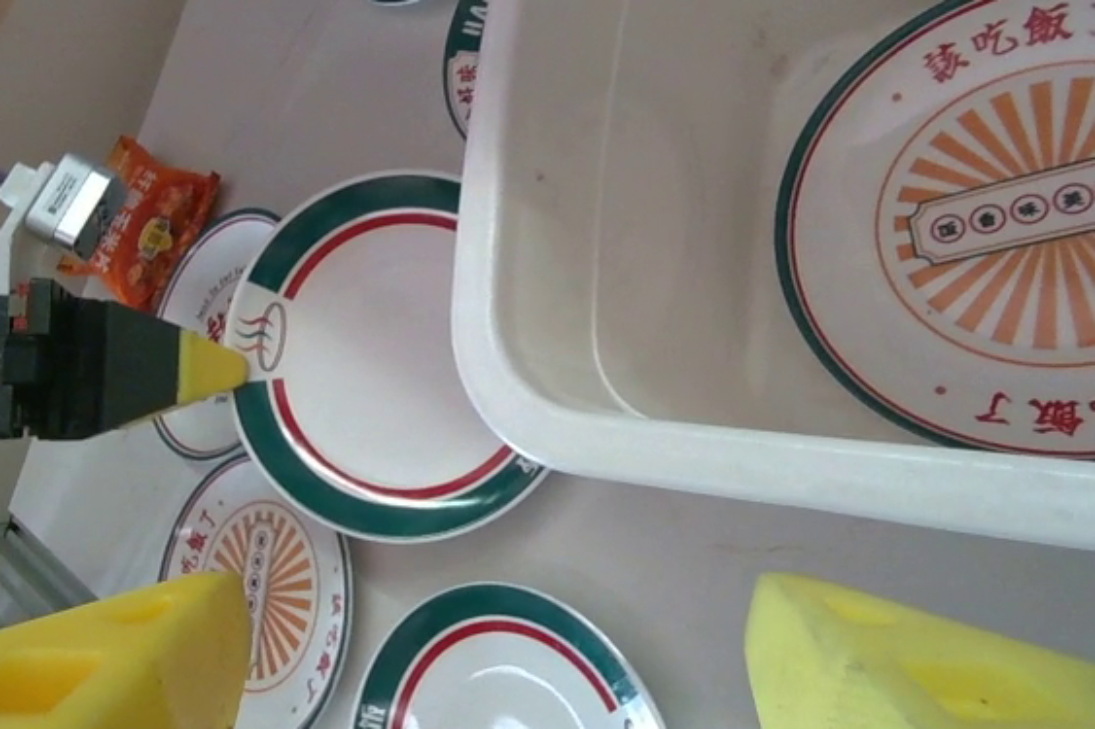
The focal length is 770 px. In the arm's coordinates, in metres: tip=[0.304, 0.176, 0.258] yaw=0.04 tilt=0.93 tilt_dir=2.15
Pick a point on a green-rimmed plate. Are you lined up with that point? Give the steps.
Green-rimmed plate: at (360, 420)
Spot straight below the gripper: (860, 586)
Gap right in the picture ≈ -0.217 m
Gap up in the picture ≈ 0.078 m
Picture right, in the arm's axes = (cos(yaw), sin(yaw)) = (cos(0.04), sin(0.04)) = (0.999, 0.040)
Picture up, in the arm's axes = (-sin(yaw), cos(yaw)) = (-0.040, 0.999)
Move = gap right · picture right + gap up · picture up = -0.217 · (0.999, 0.040) + 0.078 · (-0.040, 0.999) = (-0.220, 0.069) m
Target = tip + move = (0.304, 0.176) + (-0.220, 0.069) = (0.084, 0.245) m
Length of the move = √((-0.220)² + 0.069²) = 0.231 m
Lined up (within 0.02 m)? 0.231 ≥ 0.02, so no
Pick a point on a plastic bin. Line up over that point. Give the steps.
Plastic bin: at (679, 12)
Spot straight below the gripper: (860, 586)
Gap right in the picture ≈ -0.013 m
Gap up in the picture ≈ 0.181 m
Picture right, in the arm's axes = (cos(yaw), sin(yaw)) = (cos(0.04), sin(0.04)) = (0.999, 0.040)
Picture up, in the arm's axes = (-sin(yaw), cos(yaw)) = (-0.040, 0.999)
Move = gap right · picture right + gap up · picture up = -0.013 · (0.999, 0.040) + 0.181 · (-0.040, 0.999) = (-0.020, 0.180) m
Target = tip + move = (0.304, 0.176) + (-0.020, 0.180) = (0.284, 0.356) m
Length of the move = √((-0.020)² + 0.180²) = 0.181 m
Lined up to begin with (within 0.02 m)? 0.181 ≥ 0.02, so no
